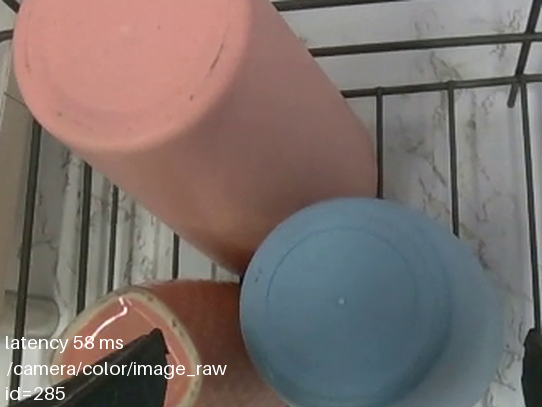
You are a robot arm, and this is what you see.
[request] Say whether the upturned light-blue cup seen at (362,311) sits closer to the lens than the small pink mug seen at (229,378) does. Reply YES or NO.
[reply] YES
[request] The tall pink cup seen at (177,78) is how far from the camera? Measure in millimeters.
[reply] Roughly 148 millimetres from the viewpoint.
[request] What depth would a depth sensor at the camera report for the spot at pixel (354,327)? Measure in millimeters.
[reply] 143 millimetres, roughly.
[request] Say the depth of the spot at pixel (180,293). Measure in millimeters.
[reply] Somewhere near 189 millimetres.
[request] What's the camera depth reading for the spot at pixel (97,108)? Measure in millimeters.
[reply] Its depth is about 152 millimetres.
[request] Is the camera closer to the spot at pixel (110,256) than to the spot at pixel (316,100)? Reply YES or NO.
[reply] NO
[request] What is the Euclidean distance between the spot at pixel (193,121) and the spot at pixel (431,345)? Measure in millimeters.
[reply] Roughly 74 millimetres in a straight line.
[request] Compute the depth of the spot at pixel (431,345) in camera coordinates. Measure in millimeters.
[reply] Its depth is about 137 millimetres.
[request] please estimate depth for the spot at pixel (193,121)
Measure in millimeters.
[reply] It's about 146 millimetres away.
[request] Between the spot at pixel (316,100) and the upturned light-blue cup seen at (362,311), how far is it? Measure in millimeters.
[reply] 72 millimetres or so.
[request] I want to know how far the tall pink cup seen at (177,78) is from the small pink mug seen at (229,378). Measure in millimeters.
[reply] 86 millimetres
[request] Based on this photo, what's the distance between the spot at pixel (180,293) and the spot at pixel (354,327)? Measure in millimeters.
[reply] 65 millimetres
